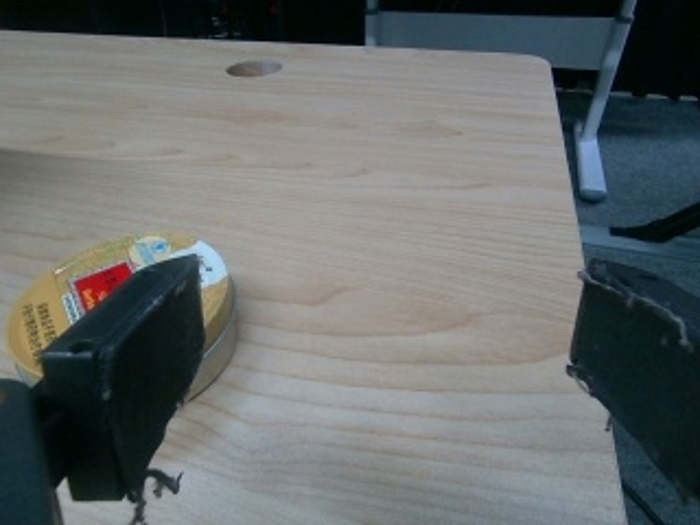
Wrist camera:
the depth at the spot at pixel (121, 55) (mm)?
455 mm
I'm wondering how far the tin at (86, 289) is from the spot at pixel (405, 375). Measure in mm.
111 mm
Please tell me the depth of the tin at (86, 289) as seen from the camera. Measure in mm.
158 mm
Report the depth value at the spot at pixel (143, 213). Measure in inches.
9.3 in
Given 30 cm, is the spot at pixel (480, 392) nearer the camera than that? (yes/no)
yes
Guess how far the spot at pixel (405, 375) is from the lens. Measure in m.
0.157 m
